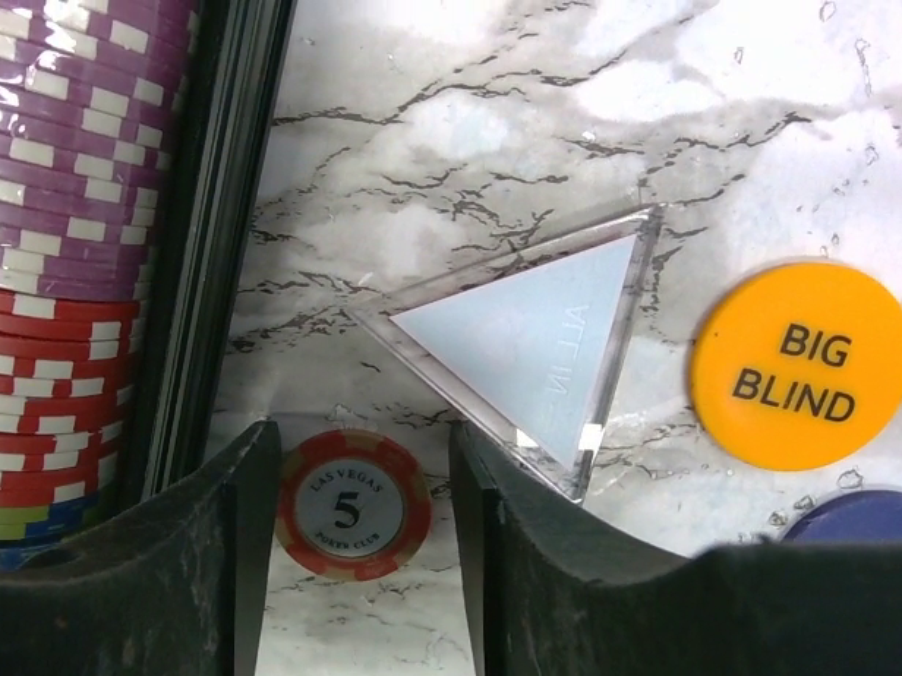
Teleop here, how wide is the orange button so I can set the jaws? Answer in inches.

1.9 inches

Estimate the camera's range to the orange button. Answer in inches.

5.6 inches

